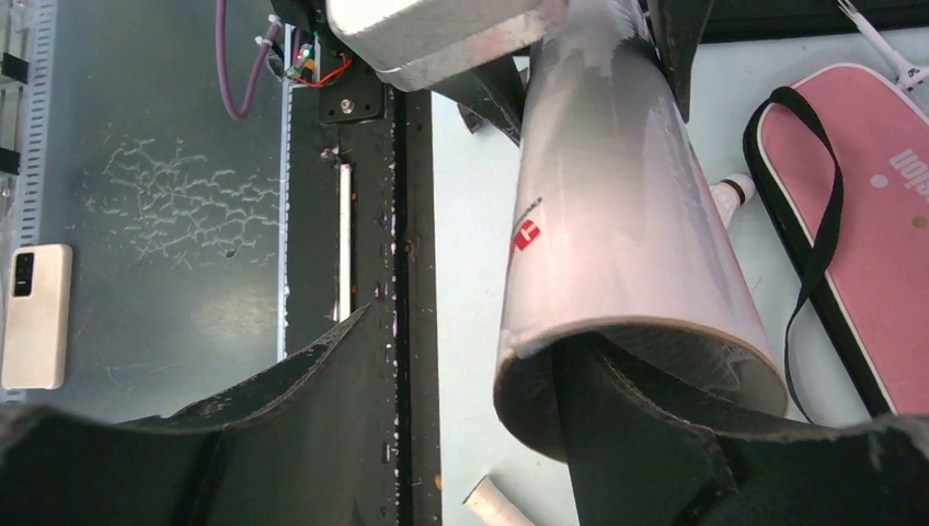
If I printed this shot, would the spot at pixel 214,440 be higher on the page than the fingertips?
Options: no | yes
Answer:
no
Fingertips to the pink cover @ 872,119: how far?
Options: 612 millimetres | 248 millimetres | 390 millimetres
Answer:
390 millimetres
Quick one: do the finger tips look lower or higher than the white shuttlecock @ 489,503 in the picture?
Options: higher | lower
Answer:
higher
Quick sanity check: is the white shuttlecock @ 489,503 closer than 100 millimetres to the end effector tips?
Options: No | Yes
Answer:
No
